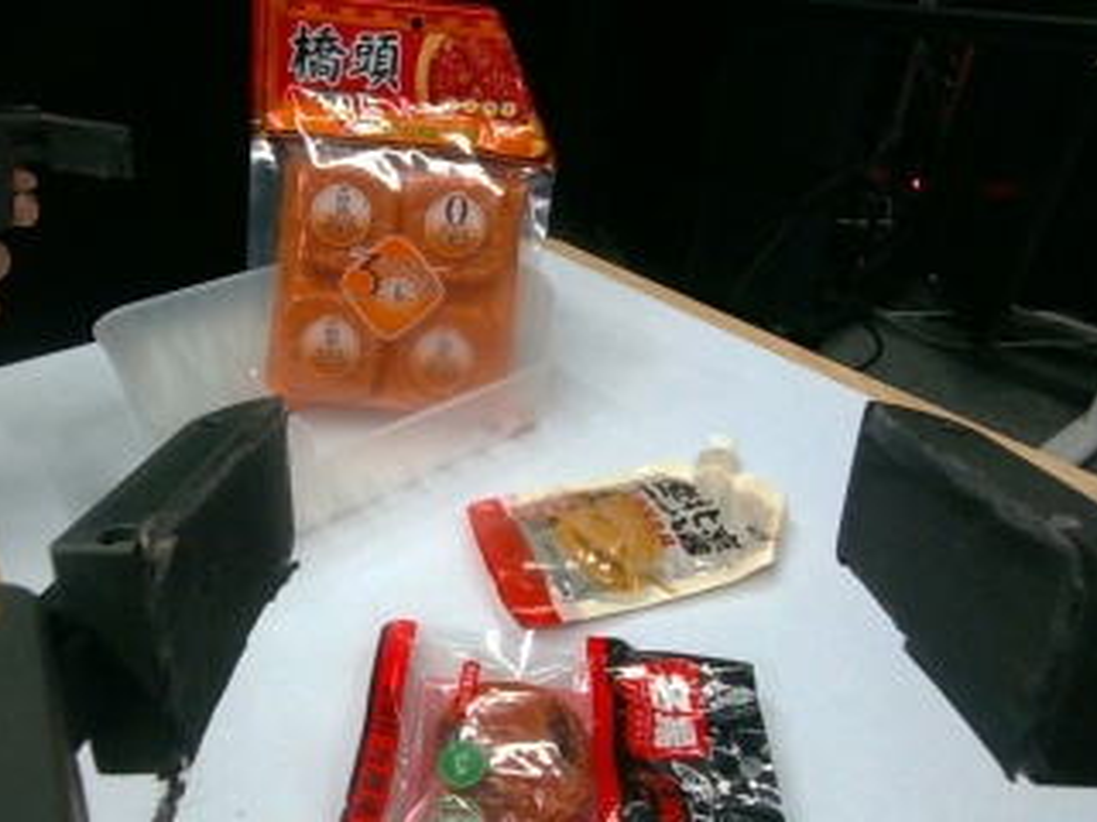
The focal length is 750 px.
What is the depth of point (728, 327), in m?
0.619
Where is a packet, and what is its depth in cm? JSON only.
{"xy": [622, 542], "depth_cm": 36.5}
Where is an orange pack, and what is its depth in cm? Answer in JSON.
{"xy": [399, 145], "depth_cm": 44.2}
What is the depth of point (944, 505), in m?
0.080
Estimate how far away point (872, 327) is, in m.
1.914
